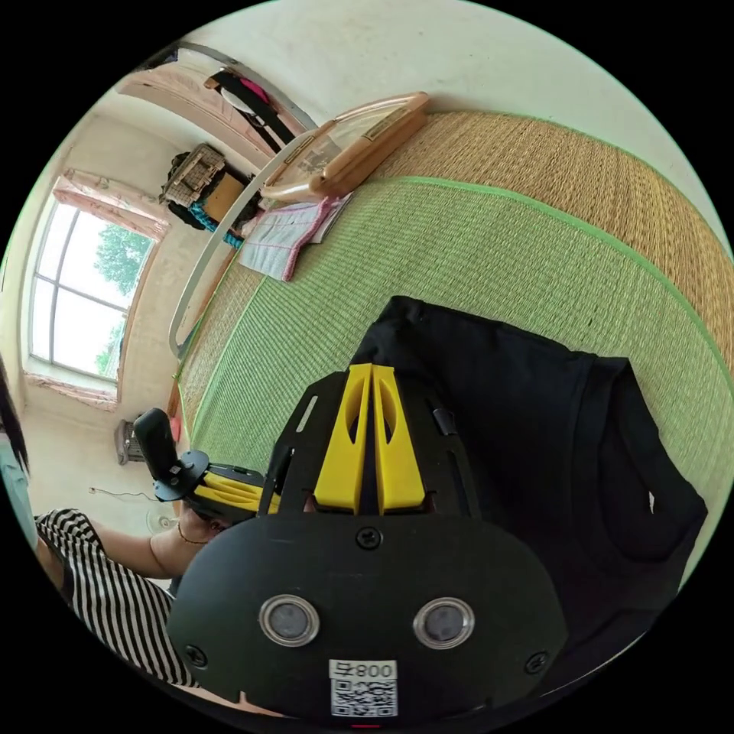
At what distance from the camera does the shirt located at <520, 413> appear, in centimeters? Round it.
14 cm
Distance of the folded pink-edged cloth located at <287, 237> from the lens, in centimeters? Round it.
39 cm
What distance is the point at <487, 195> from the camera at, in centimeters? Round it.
19 cm
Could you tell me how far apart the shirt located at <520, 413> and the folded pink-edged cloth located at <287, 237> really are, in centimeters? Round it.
50 cm
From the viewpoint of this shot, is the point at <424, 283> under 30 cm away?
yes
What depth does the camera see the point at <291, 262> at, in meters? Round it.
0.35 m
